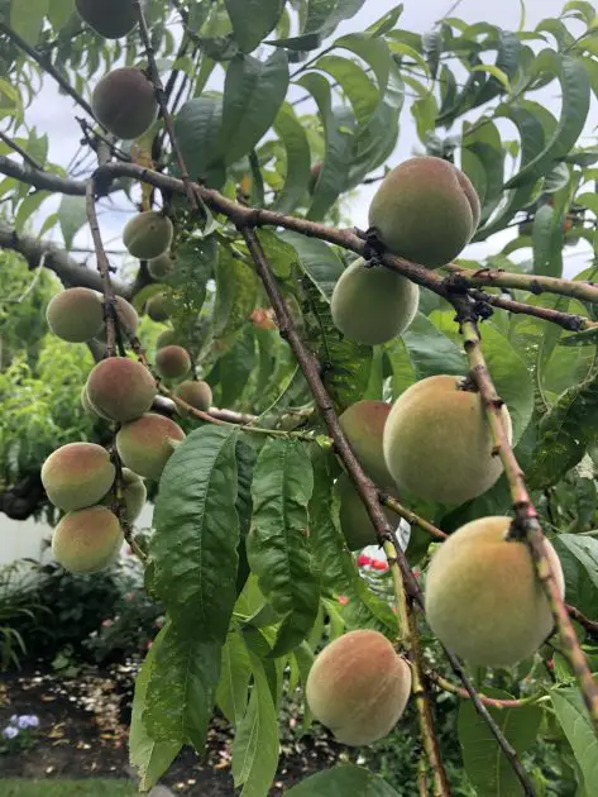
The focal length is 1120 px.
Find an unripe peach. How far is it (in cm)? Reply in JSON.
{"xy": [488, 595], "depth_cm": 36.1}
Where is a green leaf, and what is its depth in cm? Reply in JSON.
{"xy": [285, 538], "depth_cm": 50.7}
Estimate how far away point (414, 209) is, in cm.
47.0
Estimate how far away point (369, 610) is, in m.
0.534
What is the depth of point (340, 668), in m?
0.450
